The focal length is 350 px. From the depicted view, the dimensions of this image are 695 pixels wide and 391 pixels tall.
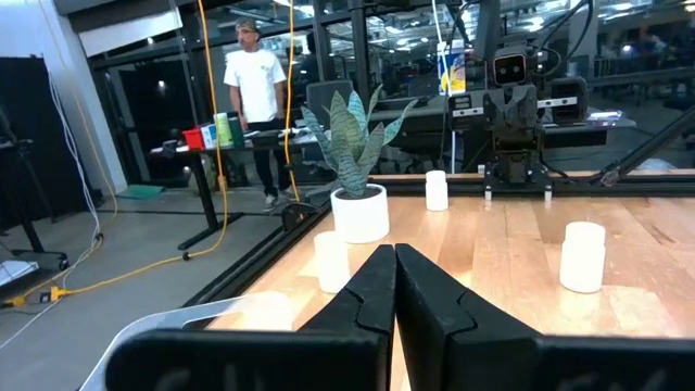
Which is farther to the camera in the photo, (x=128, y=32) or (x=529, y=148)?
(x=128, y=32)

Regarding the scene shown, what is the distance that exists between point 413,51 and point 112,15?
9.959 ft

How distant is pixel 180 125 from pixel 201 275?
87.48 inches

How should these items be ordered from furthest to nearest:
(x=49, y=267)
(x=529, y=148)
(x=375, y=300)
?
1. (x=49, y=267)
2. (x=529, y=148)
3. (x=375, y=300)

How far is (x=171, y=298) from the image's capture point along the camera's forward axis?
1.971 m

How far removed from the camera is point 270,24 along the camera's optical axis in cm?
327.2

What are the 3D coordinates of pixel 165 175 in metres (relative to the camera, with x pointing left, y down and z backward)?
(2.132, -0.274, -4.025)

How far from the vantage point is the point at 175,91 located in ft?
12.067

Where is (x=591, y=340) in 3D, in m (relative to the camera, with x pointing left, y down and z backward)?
(-0.024, 0.014, -0.034)

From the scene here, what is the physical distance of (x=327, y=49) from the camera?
3.098 metres

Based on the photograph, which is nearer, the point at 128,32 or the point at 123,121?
the point at 128,32

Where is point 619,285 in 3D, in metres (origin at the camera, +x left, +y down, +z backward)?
(-0.300, 0.096, -0.388)

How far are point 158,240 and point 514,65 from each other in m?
2.966

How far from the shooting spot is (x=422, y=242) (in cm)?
54.2

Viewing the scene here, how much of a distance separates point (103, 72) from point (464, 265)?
4.540m

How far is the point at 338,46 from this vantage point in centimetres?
307.5

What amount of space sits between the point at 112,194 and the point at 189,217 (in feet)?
4.369

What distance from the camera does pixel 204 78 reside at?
139.91 inches

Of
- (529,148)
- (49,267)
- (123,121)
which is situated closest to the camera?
(529,148)

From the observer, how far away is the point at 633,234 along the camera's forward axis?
0.492 m

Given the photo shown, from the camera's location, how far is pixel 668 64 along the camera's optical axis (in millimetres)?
2728

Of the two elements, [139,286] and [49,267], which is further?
[49,267]

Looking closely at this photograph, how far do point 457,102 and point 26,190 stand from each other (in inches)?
162.90
